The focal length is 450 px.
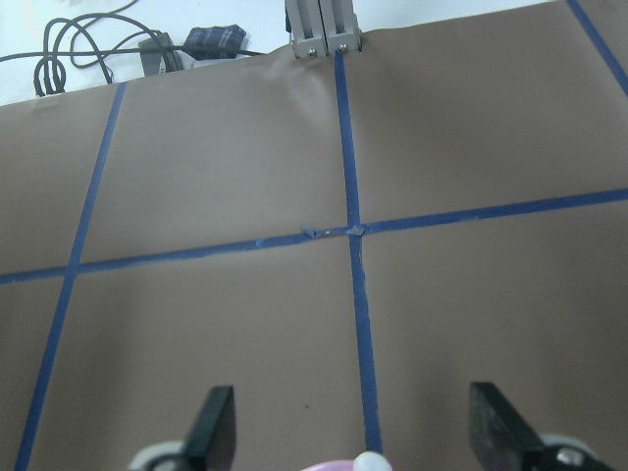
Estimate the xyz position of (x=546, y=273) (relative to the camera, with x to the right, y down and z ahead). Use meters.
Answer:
(0.156, 0.028, 0.313)

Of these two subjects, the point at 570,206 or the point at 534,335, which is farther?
the point at 570,206

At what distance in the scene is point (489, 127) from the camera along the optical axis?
1.262 ft

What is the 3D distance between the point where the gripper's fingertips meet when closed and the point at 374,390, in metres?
0.143

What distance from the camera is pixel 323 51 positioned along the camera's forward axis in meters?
0.467

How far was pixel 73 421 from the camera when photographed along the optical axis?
12.64 inches

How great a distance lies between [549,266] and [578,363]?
67 millimetres

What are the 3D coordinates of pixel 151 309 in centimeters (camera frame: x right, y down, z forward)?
(-13.2, 6.0, 35.5)

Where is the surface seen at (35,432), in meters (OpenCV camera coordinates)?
(-0.203, 0.143, 0.322)

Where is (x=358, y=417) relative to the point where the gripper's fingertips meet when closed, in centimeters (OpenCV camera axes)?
(1.4, 5.7, 12.8)

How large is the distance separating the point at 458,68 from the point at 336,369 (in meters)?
0.300

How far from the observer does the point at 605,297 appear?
0.975 ft

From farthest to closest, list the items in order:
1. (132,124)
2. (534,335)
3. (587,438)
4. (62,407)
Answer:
1. (132,124)
2. (62,407)
3. (534,335)
4. (587,438)

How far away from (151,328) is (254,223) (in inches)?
4.51

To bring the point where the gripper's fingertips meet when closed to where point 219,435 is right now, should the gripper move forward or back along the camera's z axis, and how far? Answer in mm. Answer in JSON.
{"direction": "back", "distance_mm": 35}

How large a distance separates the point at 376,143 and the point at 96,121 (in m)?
0.304

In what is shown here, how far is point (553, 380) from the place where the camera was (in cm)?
27.8

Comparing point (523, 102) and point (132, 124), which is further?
point (132, 124)

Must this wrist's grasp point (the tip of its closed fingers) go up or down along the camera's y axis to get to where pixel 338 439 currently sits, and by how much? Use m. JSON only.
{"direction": "down", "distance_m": 0.069}

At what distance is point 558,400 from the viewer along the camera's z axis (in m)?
0.272

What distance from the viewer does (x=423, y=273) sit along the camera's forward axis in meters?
0.329

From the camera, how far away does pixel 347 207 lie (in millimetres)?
370

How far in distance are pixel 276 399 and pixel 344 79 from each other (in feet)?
0.994

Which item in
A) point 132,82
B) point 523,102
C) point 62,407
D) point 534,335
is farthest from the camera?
point 132,82

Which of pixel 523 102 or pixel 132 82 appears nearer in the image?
pixel 523 102

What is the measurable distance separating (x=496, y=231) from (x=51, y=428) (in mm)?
351

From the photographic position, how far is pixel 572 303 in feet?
0.982
